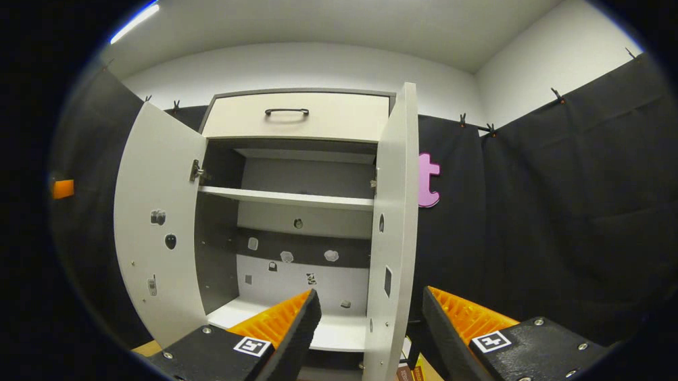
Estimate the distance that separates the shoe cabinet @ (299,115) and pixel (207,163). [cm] about 22.3 centimeters
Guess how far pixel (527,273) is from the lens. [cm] about 33.5 centimeters
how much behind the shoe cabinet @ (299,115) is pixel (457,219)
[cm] about 13.2 centimeters
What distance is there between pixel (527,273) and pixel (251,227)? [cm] about 67.4 centimeters
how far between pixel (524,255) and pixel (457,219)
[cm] about 22.0 centimeters
